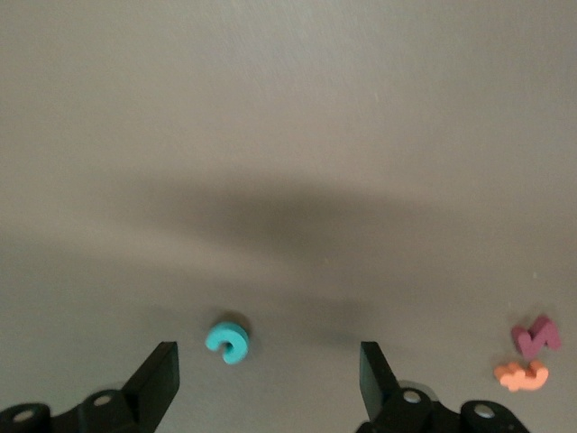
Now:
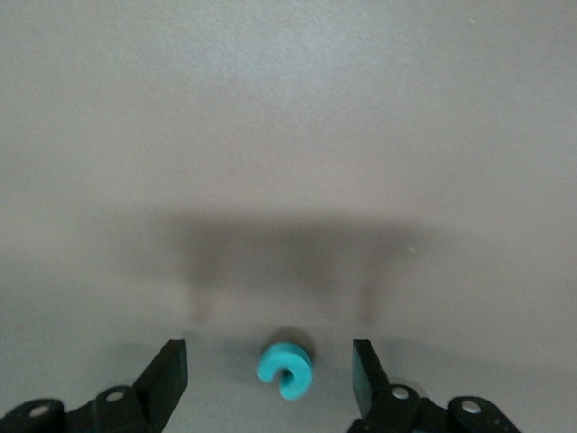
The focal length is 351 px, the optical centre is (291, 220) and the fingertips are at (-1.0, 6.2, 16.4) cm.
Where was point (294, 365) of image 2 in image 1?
[234, 340]
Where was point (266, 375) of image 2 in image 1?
[212, 345]
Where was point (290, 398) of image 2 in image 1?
[230, 362]
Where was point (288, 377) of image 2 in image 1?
[229, 347]
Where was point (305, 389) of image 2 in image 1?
[241, 356]
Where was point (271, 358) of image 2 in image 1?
[217, 333]
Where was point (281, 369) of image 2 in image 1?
[224, 341]
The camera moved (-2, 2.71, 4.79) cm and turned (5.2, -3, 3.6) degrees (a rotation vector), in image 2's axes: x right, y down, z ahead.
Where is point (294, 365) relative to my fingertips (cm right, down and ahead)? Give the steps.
Same point in image 1: (234, 340)
Lens distortion: small
With the camera's turn undone = (234, 340) rotated by (-5.2, 3, -3.6) degrees = (260, 379)
Disparity in x = 260 - 294 = -34 px
Pixels from centre = 260 - 291 = -31 px
Depth = (focal length * move right - pixels from centre * move ahead) / disparity = (351 * (-2) - (-31) * 4.79) / (-34) = (-702 - (-148.49)) / (-34) = -553.51 / (-34) = 16.3 cm
Right of the camera = (x - centre x) * depth / focal length = (294 - 291) * 16.3 / 351 = 0.1 cm
Down from the camera = (y - centre y) * depth / focal length = (365 - 220) * 16.3 / 351 = 6.7 cm
From the fingertips = (right, down, depth) - fingertips = (0.1, 6.7, 16.3) - (-1.0, 6.2, 16.4) = (1.1, 0.5, -0.1) cm
If I closed now, would that point be between the fingertips? yes
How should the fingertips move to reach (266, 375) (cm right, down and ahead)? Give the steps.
Same point in image 1: (212, 345)
Lens distortion: small
With the camera's turn undone = (212, 345) rotated by (-5.2, 3, -3.6) degrees = (238, 385)
Disparity in x = 238 - 266 = -28 px
Pixels from centre = 238 - 291 = -53 px
Depth = (focal length * move right - pixels from centre * move ahead) / disparity = (351 * (-2) - (-53) * 4.79) / (-28) = (-702 - (-253.87)) / (-28) = -448.13 / (-28) = 16.0 cm
Right of the camera = (x - centre x) * depth / focal length = (266 - 291) * 16.0 / 351 = -1.1 cm
Down from the camera = (y - centre y) * depth / focal length = (375 - 220) * 16.0 / 351 = 7.1 cm
From the fingertips = (right, down, depth) - fingertips = (-1.1, 7.1, 16.0) - (-1.0, 6.2, 16.4) = (-0.1, 0.9, -0.4) cm
If I closed now, would that point be between the fingertips? yes
